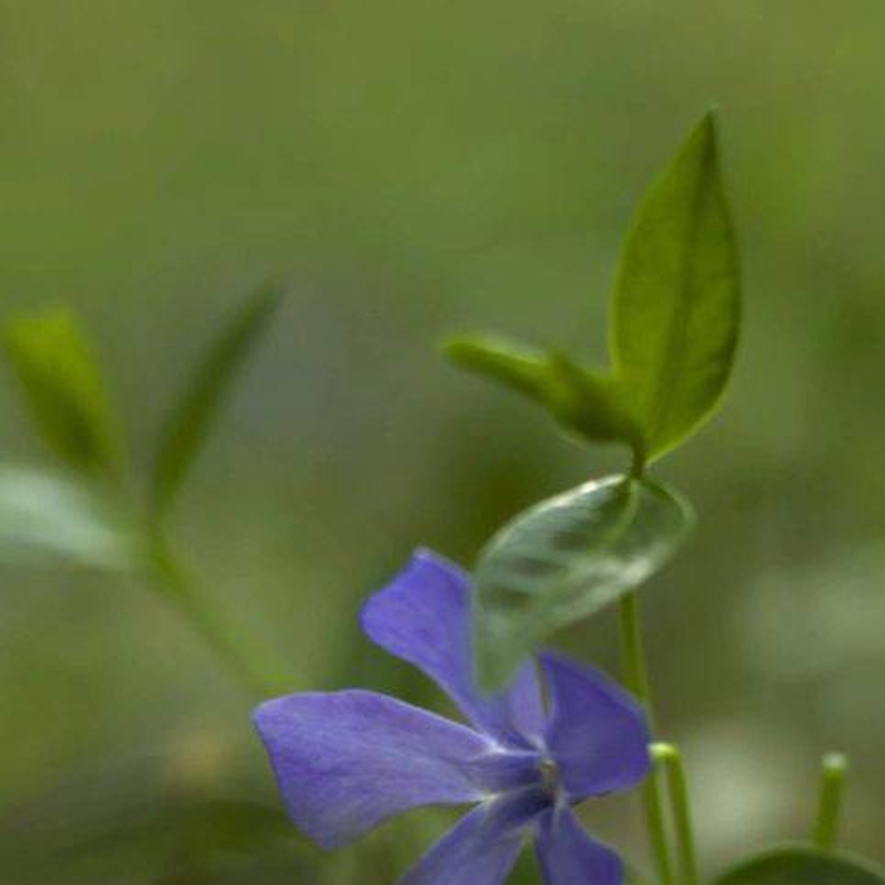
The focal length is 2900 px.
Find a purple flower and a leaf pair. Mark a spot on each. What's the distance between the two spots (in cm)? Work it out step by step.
Purple flower: pixel (464, 768), depth ≈ 19.2 cm
Leaf pair: pixel (647, 319), depth ≈ 18.5 cm
Gap in the image plane ≈ 3.1 cm
Depth gap = 19.2 − 18.5 = 0.7 cm
Total distance = √(gap in the image plane² + depth gap²) = √(3.1² + 0.7²) = 3.2 cm
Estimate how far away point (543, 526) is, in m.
0.172
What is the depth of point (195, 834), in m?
0.242
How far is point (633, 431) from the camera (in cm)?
18.5
